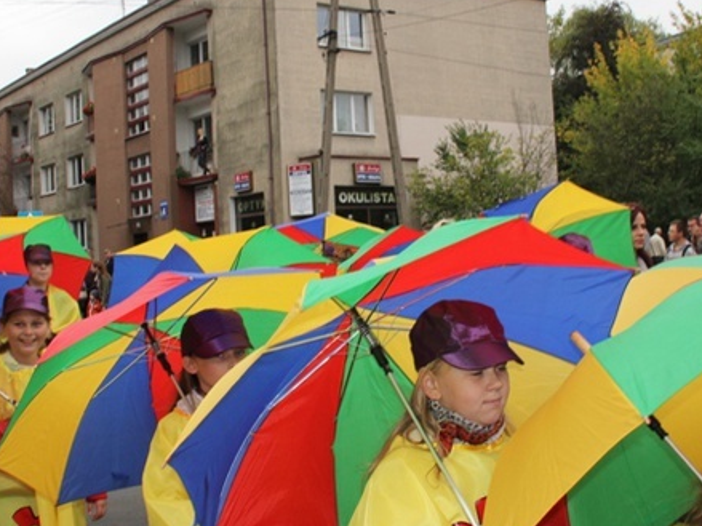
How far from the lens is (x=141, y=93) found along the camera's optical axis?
33737mm

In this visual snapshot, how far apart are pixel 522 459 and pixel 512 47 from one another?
31952 mm

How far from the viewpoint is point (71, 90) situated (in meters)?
40.1

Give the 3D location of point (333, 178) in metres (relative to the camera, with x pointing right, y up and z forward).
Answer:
(-0.52, 2.52, 27.72)

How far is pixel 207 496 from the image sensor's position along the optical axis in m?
2.92

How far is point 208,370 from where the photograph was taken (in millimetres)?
3662

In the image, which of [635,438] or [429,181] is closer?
[635,438]

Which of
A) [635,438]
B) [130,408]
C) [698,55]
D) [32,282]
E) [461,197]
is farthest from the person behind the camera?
[698,55]

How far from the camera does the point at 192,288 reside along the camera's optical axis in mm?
3654

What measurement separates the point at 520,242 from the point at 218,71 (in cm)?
2786

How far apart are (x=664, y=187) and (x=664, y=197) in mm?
300

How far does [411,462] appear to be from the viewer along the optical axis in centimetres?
251

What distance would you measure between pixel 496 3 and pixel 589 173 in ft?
22.3

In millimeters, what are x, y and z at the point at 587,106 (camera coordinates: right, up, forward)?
(8759, 5801, 34379)

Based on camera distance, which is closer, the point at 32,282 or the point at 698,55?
the point at 32,282

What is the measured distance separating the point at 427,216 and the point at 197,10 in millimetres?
10174

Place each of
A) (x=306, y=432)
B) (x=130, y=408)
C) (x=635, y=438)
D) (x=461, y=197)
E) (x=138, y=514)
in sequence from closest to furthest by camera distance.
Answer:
(x=635, y=438)
(x=306, y=432)
(x=130, y=408)
(x=138, y=514)
(x=461, y=197)

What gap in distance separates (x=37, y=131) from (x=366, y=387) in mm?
43293

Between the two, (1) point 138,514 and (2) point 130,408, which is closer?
(2) point 130,408

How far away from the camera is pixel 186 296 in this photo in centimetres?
373

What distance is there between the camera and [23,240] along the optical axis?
575 cm

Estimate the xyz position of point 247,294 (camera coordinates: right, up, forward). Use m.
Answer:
(-0.43, -0.13, 3.91)

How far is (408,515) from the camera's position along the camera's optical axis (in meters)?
2.37
